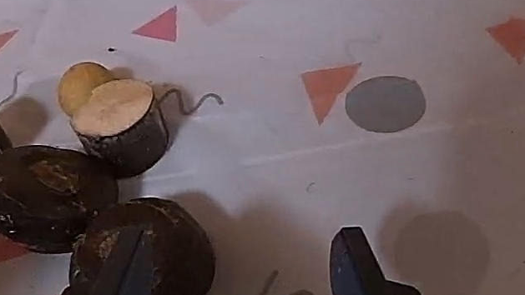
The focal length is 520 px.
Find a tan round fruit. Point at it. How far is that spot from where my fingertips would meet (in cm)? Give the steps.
Where the fingertips would meet: at (243, 244), depth: about 12.9 cm
Tan round fruit: at (82, 79), depth: about 20.5 cm
Ahead = object depth - fingertip depth = 20.5 - 12.9 = 7.6 cm
Right of the fingertips: about -6.6 cm
Down from the fingertips: about -4.6 cm
Distance = sqrt(ahead^2 + right^2 + down^2) = sqrt(7.6^2 + (-6.6)^2 + (-4.6)^2) = 11.1 cm
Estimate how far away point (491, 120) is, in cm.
17.2
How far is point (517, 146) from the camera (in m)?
0.16
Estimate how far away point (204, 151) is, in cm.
19.0
